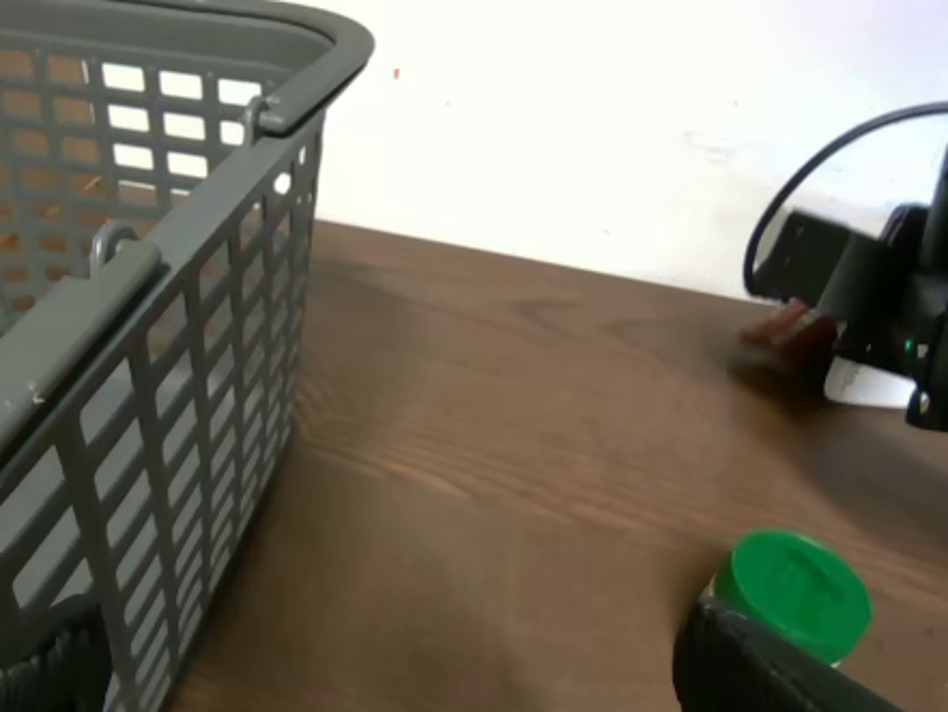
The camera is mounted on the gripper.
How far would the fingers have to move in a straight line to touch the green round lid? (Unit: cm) 32.5 cm.
